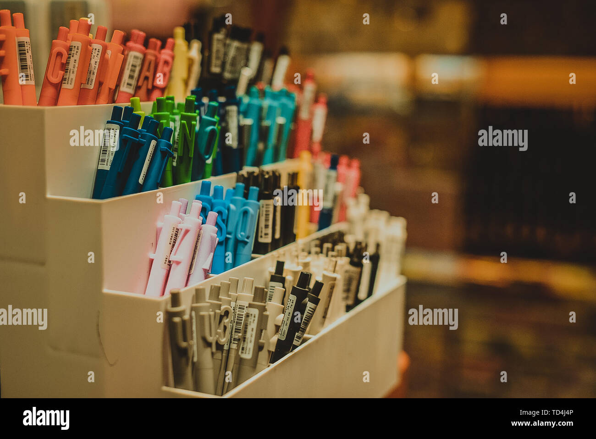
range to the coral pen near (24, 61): 71.7 centimetres
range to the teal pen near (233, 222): 79.0 centimetres
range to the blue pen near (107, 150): 72.6 centimetres
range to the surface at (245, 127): 89.2 centimetres
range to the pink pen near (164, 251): 73.5 centimetres
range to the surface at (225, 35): 90.6 centimetres
